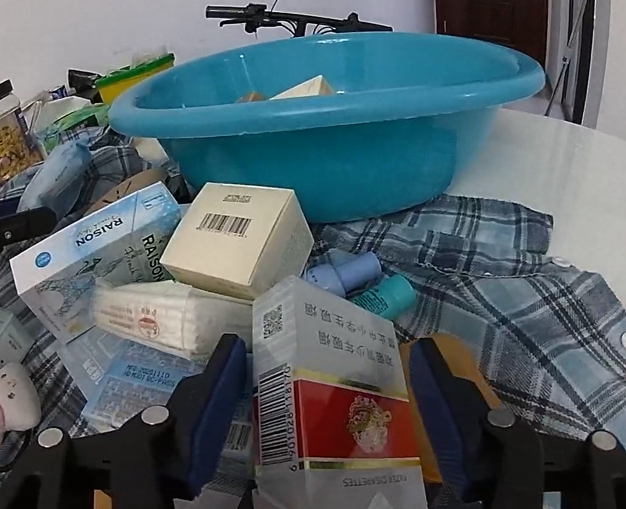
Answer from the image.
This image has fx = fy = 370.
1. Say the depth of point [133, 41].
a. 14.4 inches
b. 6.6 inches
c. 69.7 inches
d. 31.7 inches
d
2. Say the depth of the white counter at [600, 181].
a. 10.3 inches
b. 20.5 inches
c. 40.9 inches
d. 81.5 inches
a
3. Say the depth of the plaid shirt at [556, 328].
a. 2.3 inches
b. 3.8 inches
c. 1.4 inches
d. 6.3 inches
d
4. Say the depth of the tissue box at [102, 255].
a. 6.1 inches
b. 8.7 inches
a
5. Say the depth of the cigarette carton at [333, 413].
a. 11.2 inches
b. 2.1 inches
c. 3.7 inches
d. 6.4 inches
c
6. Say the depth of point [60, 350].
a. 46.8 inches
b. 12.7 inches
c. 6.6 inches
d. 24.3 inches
c
